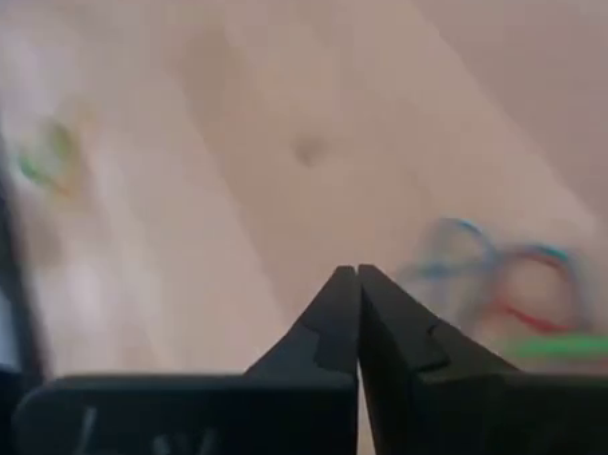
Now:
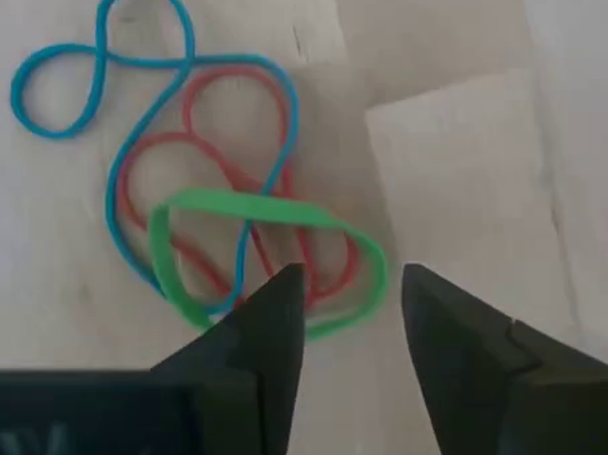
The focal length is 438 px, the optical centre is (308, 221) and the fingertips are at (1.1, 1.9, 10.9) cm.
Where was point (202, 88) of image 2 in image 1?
[505, 276]
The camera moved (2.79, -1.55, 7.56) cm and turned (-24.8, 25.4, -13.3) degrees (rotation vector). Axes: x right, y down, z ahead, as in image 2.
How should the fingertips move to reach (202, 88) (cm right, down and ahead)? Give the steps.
Same point in image 1: (505, 276)
Lens distortion: small
Without the rotation = (505, 276) rotated by (24.8, -25.4, 13.3) degrees = (305, 104)
Disparity in x = 305 - 202 = 103 px
Pixels from centre = 305 - 308 = -3 px
Depth = (focal length · move right - pixels from centre · move ahead) / disparity = (438 · 2.79 - (-3) · 7.56) / 103 = (1222.02 - (-22.68)) / 103 = 1244.7 / 103 = 12.1 cm
Right of the camera = (x - centre x) · depth / focal length = (202 - 308) · 12.1 / 438 = -2.9 cm
Down from the camera = (y - centre y) · depth / focal length = (88 - 221) · 12.1 / 438 = -3.7 cm
From the fingertips = (right, down, depth) - fingertips = (-2.9, -3.7, 12.1) - (1.1, 1.9, 10.9) = (-4.0, -5.6, 1.2) cm
Between the fingers? no
